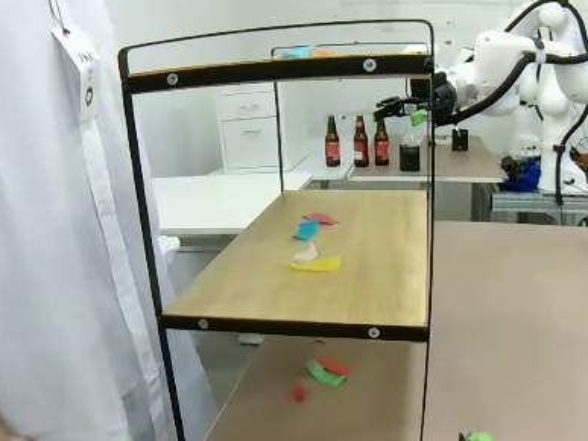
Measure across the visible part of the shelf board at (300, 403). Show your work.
True span ≈ 20.6 cm
Edges: (230, 397), (422, 416)
Span in the image = sqrt((422 - 230)^2 + (416 - 397)^2) = 193 px
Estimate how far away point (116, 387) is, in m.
0.603
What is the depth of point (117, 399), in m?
0.602
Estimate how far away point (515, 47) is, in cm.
96.9
